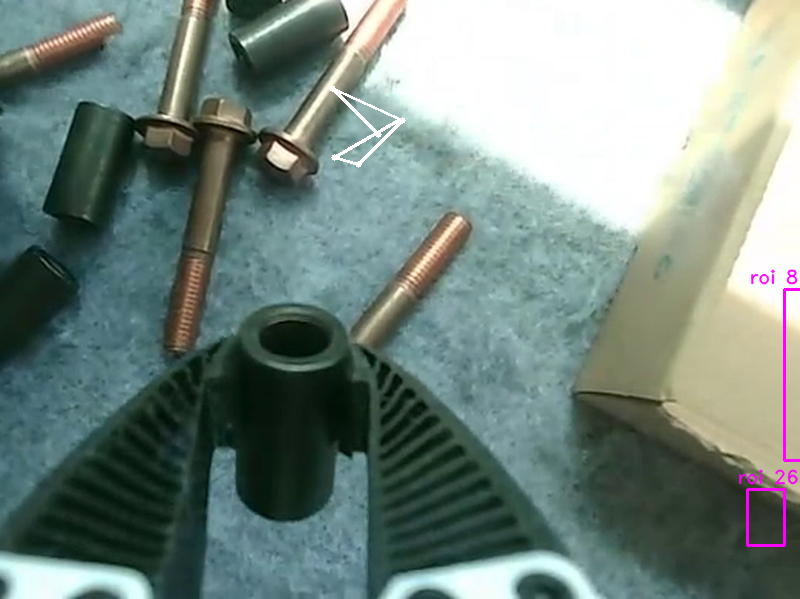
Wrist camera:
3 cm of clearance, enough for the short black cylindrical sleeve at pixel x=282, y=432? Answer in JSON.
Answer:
{"value": true}
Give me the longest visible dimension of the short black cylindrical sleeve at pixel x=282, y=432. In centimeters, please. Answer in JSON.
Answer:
{"value_cm": 3.8}
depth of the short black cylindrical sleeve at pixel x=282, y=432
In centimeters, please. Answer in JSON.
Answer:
{"value_cm": 11.5}
